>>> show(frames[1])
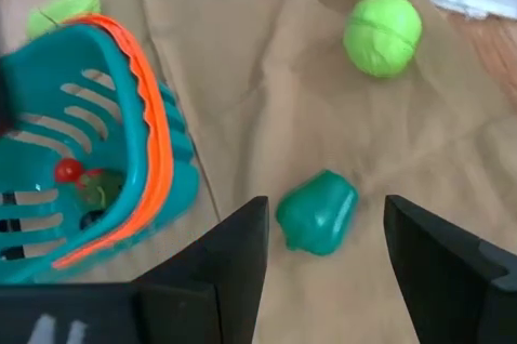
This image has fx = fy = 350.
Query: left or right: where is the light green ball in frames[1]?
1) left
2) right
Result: 2
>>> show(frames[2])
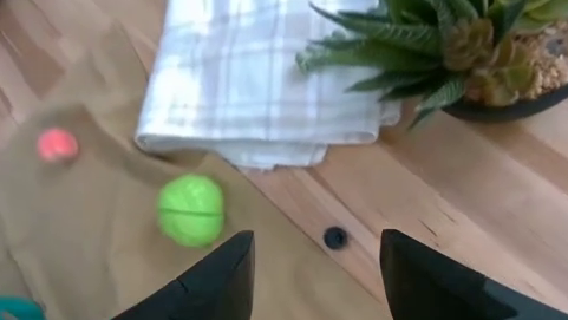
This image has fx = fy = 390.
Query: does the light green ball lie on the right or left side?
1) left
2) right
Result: 1
